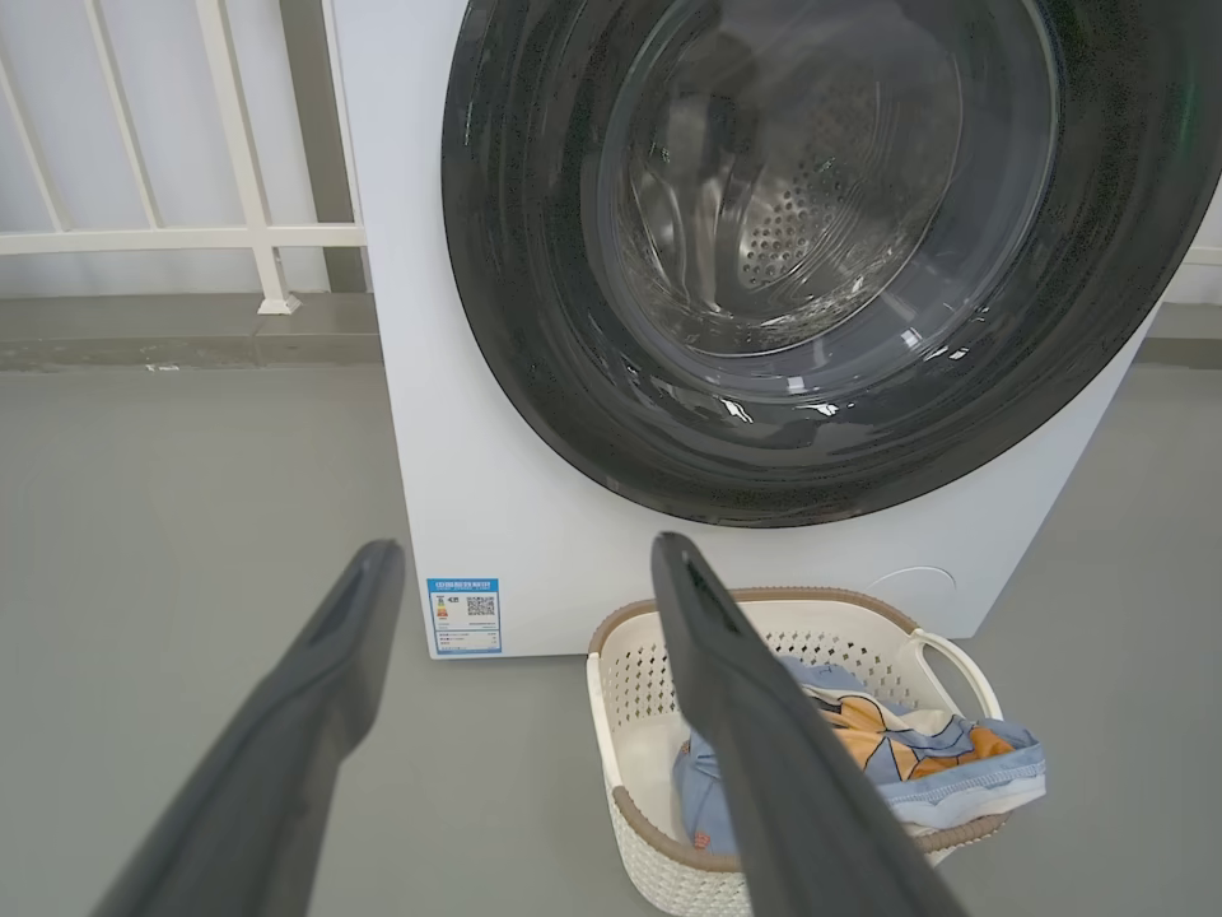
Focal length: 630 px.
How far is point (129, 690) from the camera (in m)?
0.615
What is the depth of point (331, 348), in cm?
120.5
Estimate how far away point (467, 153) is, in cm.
35.9
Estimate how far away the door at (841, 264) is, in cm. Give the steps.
Physical span ≈ 47.1 cm
Endpoints: (452, 264), (1179, 264)
Apparent span = 1179 - 452 = 727 px
Distance from the camera = focal length * physical span / apparent span = 630 * 47.1 / 727 = 40.8 cm
